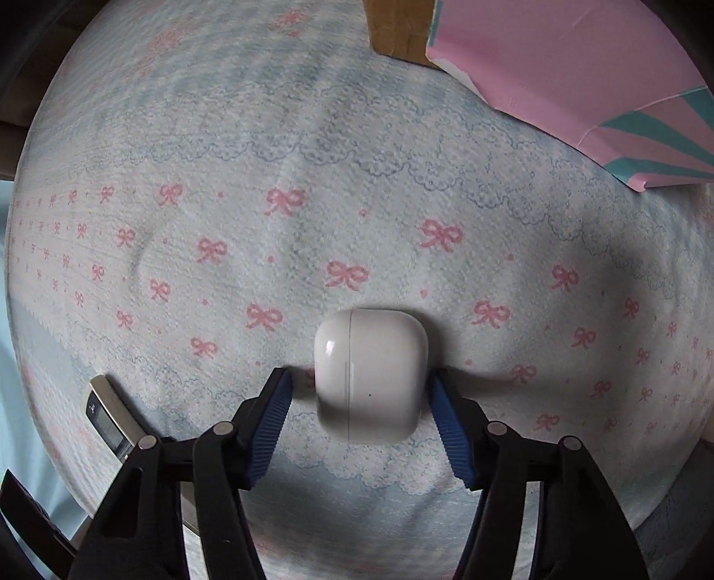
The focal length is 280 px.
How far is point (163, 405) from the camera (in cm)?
12.7
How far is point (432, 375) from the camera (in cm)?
10.6
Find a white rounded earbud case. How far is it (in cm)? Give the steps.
Position in the image: (370, 355)
Edge pixels: (315, 376), (425, 376)
Size in the image = 425 − 315 = 110 px
True size ≈ 4.2 cm
Depth = focal length × true size ÷ size in the image = 280 × 4.2 ÷ 110 = 10.7 cm
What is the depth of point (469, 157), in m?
0.088
